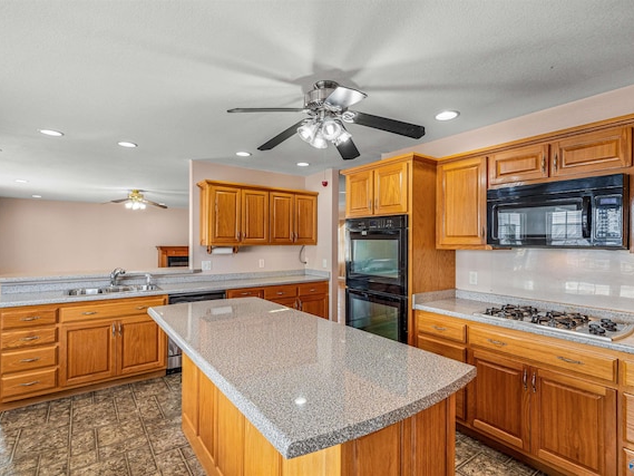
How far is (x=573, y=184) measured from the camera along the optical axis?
6.76ft

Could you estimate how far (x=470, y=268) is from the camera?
2964 mm

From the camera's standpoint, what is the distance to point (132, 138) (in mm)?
3212

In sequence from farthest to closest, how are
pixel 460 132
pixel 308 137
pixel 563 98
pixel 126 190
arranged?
pixel 126 190
pixel 460 132
pixel 563 98
pixel 308 137

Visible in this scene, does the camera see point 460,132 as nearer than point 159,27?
No

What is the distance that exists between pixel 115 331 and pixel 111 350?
0.18 m

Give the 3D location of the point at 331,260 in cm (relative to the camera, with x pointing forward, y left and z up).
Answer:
(458, -20, -31)

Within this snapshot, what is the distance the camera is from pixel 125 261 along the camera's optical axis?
28.8ft

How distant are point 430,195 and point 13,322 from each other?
3.65m

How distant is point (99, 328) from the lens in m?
3.09

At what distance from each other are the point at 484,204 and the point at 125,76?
2599 millimetres

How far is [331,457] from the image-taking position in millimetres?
950

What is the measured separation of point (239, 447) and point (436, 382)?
37.7 inches

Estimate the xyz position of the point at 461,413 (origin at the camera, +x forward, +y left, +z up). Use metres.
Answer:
(2.37, -1.04, -1.25)

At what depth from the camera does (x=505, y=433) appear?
2.13 metres

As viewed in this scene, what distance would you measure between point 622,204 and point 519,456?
1.66m

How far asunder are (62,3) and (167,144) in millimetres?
2063

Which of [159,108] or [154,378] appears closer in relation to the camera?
[159,108]

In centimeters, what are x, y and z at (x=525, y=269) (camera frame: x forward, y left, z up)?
(259, -163, -24)

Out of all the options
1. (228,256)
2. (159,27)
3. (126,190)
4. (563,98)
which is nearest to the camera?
(159,27)

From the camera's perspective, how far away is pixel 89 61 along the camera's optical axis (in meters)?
1.84

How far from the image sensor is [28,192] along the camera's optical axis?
6.57 meters

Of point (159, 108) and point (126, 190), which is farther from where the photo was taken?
point (126, 190)
